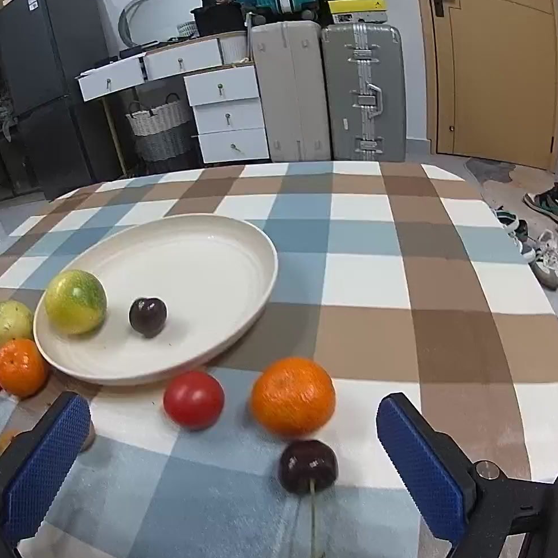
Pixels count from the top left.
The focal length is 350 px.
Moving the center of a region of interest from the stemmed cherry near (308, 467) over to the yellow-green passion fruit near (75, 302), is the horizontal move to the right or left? Left
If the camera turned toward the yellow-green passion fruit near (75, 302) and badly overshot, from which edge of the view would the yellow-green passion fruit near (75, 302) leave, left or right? Right
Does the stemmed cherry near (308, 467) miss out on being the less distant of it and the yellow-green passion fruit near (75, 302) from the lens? No
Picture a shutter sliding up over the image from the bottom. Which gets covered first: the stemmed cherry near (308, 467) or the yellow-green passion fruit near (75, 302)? The stemmed cherry
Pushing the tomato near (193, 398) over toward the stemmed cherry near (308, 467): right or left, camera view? Right
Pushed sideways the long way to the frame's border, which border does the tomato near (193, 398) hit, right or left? Right
